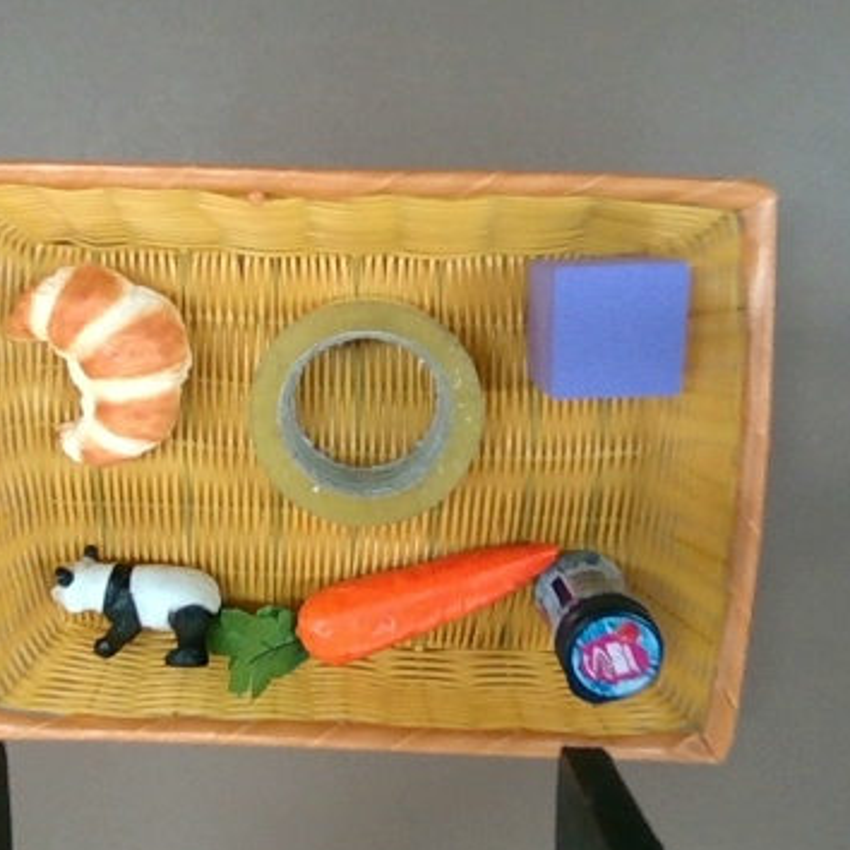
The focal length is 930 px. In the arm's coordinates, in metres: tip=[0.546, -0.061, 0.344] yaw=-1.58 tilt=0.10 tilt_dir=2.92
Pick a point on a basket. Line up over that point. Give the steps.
Basket: at (647, 481)
Where the gripper would land: (335, 447)
Offset right in the picture ≈ 0.166 m
Offset up in the picture ≈ -0.020 m
Picture right, in the arm's axes = (cos(yaw), sin(yaw)) = (cos(-1.58), sin(-1.58)) = (-0.009, -1.000)
Picture up, in the arm's axes = (-sin(yaw), cos(yaw)) = (1.000, -0.009)
Move = offset right × picture right + offset up × picture up = 0.166 × (-0.009, -1.000) + (-0.020) × (1.000, -0.009) = (-0.021, -0.166) m
Goal = tip + move = (0.546, -0.061) + (-0.021, -0.166) = (0.525, -0.227) m
Distance to move = √((-0.021)² + (-0.166)²) = 0.167 m
Lined up to begin with (within 0.02 m)? 0.167 ≥ 0.02, so no
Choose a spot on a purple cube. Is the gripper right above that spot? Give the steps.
Purple cube: at (603, 318)
Where the gripper would land: (335, 447)
Offset right in the picture ≈ 0.124 m
Offset up in the picture ≈ 0.069 m
Picture right, in the arm's axes = (cos(yaw), sin(yaw)) = (cos(-1.58), sin(-1.58)) = (-0.009, -1.000)
Picture up, in the arm's axes = (-sin(yaw), cos(yaw)) = (1.000, -0.009)
Move = offset right × picture right + offset up × picture up = 0.124 × (-0.009, -1.000) + 0.069 × (1.000, -0.009) = (0.068, -0.125) m
Goal = tip + move = (0.546, -0.061) + (0.068, -0.125) = (0.614, -0.186) m
Distance to move = √(0.068² + (-0.125)²) = 0.142 m
Lined up (within 0.02 m)? 0.142 ≥ 0.02, so no
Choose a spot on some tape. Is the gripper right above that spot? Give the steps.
Tape: at (385, 493)
Where the gripper would land: (335, 447)
Offset right in the picture ≈ 0.025 m
Offset up in the picture ≈ -0.015 m
Picture right, in the arm's axes = (cos(yaw), sin(yaw)) = (cos(-1.58), sin(-1.58)) = (-0.009, -1.000)
Picture up, in the arm's axes = (-sin(yaw), cos(yaw)) = (1.000, -0.009)
Move = offset right × picture right + offset up × picture up = 0.025 × (-0.009, -1.000) + (-0.015) × (1.000, -0.009) = (-0.015, -0.025) m
Goal = tip + move = (0.546, -0.061) + (-0.015, -0.025) = (0.531, -0.086) m
Distance to move = √((-0.015)² + (-0.025)²) = 0.029 m
Lined up (within 0.02 m)? 0.029 ≥ 0.02, so no
